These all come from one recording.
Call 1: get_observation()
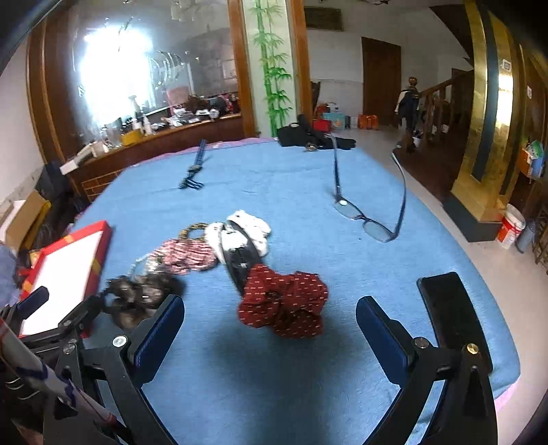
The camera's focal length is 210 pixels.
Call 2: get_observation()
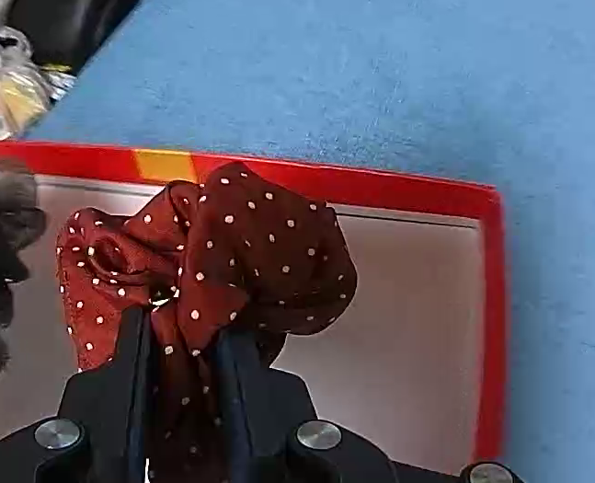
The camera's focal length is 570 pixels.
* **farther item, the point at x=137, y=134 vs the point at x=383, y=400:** The point at x=137, y=134
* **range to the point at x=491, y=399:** 18.6 centimetres
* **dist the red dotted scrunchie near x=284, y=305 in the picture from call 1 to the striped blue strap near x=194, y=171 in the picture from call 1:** 48.4 centimetres
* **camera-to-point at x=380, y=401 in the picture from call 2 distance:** 19.8 centimetres
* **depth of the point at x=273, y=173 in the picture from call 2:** 21.7 centimetres
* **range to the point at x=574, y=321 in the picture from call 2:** 21.5 centimetres
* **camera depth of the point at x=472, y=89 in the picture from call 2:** 27.7 centimetres
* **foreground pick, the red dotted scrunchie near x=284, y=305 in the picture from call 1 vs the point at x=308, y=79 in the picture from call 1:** The red dotted scrunchie near x=284, y=305 in the picture from call 1
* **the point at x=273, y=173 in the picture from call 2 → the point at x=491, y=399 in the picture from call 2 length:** 11.8 centimetres
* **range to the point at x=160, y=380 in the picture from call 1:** 16.4 centimetres
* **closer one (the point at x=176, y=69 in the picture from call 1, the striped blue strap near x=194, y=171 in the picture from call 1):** The striped blue strap near x=194, y=171 in the picture from call 1
